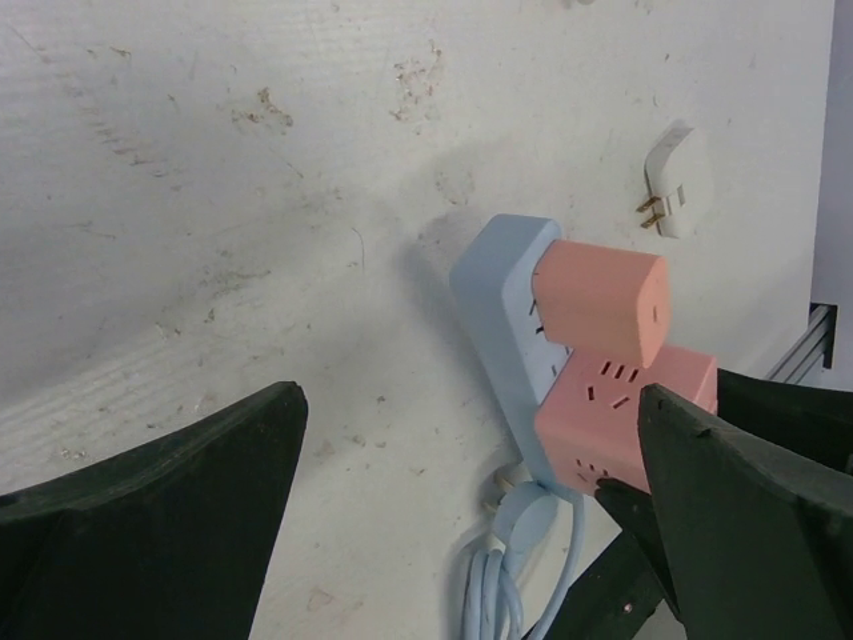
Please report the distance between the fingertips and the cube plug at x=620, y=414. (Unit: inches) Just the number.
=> 3.8
